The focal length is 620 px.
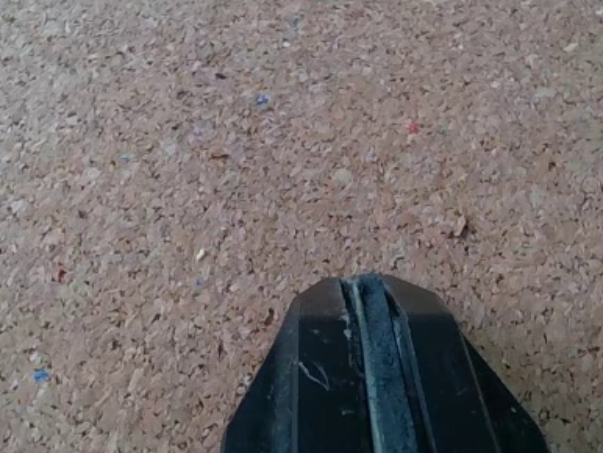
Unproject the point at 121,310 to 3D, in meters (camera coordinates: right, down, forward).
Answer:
(-0.032, 0.015, 0.109)

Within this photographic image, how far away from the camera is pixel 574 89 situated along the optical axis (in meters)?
0.124

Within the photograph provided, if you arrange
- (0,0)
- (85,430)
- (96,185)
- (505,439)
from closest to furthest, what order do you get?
(505,439) < (85,430) < (96,185) < (0,0)

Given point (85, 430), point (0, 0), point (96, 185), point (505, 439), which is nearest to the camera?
point (505, 439)

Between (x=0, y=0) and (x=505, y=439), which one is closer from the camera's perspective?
(x=505, y=439)

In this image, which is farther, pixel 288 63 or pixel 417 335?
pixel 288 63

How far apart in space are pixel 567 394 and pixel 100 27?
0.402 ft

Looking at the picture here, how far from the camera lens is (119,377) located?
10.4 cm

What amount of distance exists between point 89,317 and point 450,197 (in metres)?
0.069

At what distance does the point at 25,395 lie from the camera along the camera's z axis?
0.104 meters

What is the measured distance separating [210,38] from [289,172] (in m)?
0.040

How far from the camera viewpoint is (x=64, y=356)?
0.106m

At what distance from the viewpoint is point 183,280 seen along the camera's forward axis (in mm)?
111

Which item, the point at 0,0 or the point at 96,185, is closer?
the point at 96,185

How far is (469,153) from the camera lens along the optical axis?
0.119 metres

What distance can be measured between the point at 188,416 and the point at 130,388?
11 millimetres

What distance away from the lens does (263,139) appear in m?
0.124

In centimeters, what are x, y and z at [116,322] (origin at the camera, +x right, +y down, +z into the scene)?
(-3.3, 1.7, 10.8)

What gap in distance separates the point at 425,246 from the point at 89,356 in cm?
6.2

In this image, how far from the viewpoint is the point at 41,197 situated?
122 millimetres

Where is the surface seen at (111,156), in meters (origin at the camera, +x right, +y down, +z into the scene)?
(-0.038, -0.014, 0.125)

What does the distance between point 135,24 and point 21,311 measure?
70mm

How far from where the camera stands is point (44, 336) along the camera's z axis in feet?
0.355
